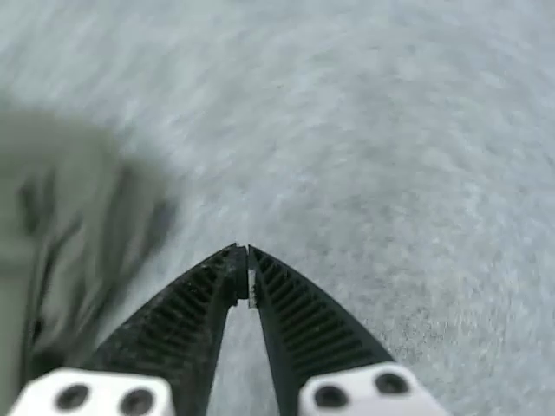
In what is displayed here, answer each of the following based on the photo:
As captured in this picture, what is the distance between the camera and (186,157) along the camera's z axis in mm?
202

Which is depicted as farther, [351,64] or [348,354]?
[351,64]

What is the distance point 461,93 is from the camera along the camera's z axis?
0.815 feet

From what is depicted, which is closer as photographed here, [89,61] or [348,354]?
[348,354]

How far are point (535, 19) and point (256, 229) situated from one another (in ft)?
0.81

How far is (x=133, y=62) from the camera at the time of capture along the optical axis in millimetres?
196

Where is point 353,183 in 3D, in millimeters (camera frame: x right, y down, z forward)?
(46, -11, 222)

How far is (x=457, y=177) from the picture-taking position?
0.24m

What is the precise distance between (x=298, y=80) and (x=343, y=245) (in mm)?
95

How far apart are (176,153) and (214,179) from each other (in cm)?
2.4

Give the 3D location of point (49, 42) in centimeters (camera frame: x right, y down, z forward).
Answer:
(-10.5, -7.6, 18.7)

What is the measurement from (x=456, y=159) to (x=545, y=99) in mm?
88

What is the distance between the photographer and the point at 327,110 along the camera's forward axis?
8.75 inches

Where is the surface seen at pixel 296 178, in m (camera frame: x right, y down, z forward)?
(0.013, -0.013, 0.213)

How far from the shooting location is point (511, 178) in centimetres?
25.2

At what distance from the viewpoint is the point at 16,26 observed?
18.5 cm

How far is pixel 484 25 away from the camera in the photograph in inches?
10.19

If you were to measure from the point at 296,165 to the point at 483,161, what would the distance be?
0.12 metres

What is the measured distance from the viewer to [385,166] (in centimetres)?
22.9

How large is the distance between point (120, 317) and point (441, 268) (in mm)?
177

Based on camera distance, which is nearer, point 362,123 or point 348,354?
point 348,354
